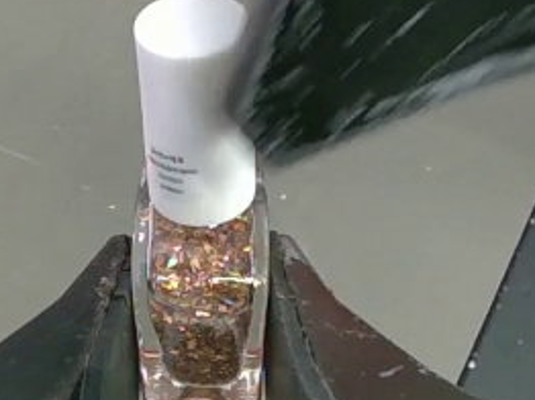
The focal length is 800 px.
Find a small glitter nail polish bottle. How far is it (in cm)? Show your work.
Location: (199, 221)
Edge pixels: (137, 200), (264, 200)
Size in the image = 264 - 137 = 127 px
Real size ≈ 1.9 cm
Depth = focal length · real size / size in the image = 800 · 1.9 / 127 = 12.0 cm
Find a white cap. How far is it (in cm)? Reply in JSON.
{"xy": [184, 33], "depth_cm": 10.1}
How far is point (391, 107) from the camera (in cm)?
8.8
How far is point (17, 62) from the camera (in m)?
0.490
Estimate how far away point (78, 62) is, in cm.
49.6
